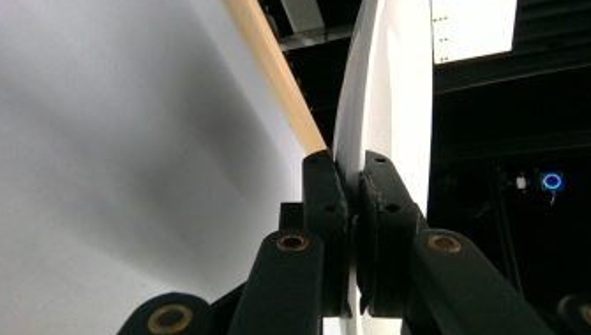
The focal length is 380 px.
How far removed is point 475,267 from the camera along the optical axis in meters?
0.064

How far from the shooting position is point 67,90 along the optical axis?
0.133 m

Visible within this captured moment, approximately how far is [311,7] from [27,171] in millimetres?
1600

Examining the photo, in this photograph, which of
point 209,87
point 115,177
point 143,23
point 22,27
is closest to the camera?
point 22,27

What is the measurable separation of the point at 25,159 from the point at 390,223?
0.358ft

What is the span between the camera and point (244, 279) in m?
0.235

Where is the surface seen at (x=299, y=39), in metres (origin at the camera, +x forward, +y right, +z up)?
(1.574, 0.016, 0.530)

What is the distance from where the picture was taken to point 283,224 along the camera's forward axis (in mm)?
95

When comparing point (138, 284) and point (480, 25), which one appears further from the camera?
point (480, 25)

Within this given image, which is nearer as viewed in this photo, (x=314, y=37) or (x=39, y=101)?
(x=39, y=101)

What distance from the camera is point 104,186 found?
14.5 centimetres

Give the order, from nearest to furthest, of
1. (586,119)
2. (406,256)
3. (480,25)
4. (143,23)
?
(406,256) → (143,23) → (586,119) → (480,25)

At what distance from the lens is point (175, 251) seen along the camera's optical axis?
0.587 ft

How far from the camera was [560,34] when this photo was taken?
6.333 feet

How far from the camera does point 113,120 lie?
0.494 feet

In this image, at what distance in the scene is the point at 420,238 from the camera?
7.3cm

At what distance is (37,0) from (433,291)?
0.143 m

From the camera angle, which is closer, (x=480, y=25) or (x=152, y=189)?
(x=152, y=189)

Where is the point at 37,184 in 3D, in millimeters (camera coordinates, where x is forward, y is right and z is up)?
(121, -80, -5)

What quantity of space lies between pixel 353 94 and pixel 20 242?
0.108 metres

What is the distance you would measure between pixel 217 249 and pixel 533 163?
155.1 cm

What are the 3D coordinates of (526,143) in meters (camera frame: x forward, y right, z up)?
(1.408, 0.876, 0.090)

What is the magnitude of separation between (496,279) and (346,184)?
55 mm
